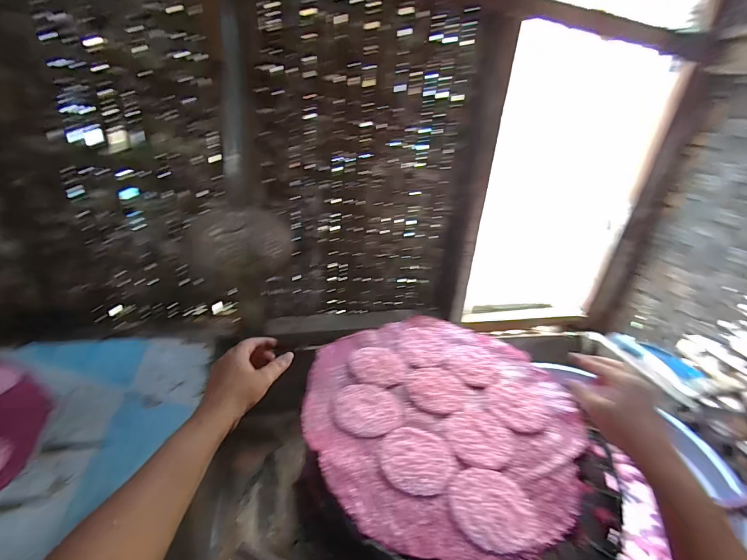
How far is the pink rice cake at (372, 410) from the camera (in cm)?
43.0
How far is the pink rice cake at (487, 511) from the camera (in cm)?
34.0
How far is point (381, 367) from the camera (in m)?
0.493
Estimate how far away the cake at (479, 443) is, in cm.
41.5
